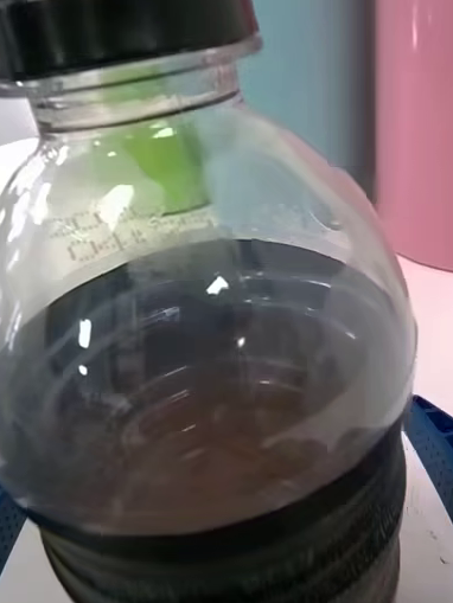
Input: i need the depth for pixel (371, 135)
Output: About 36.1 centimetres.
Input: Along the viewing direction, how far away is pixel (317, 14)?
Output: About 30.1 centimetres.
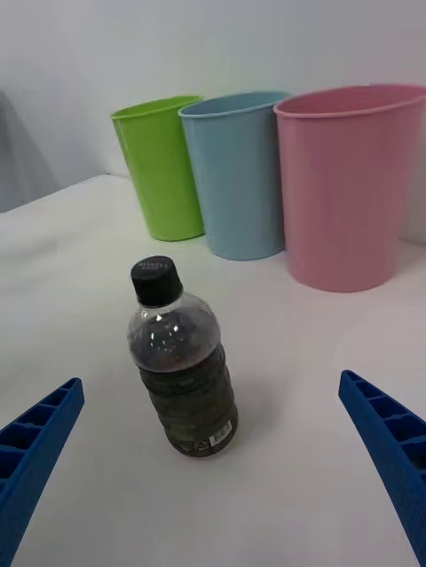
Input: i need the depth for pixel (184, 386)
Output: About 24.9 centimetres.
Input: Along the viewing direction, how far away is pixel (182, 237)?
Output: About 64.9 centimetres.
